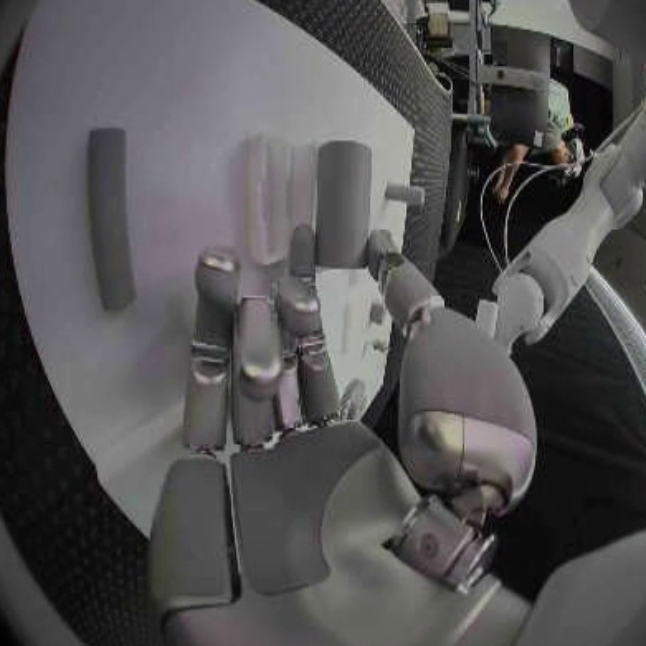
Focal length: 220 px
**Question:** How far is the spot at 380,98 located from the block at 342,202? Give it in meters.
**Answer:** 0.139 m

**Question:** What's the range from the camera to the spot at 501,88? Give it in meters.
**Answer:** 0.595 m

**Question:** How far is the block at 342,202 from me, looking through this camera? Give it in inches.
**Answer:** 4.7 in

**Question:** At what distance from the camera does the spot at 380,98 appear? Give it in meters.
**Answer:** 0.170 m

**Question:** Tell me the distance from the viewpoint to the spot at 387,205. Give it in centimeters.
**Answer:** 23.6 cm

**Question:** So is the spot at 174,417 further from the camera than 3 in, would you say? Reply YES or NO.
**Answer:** YES

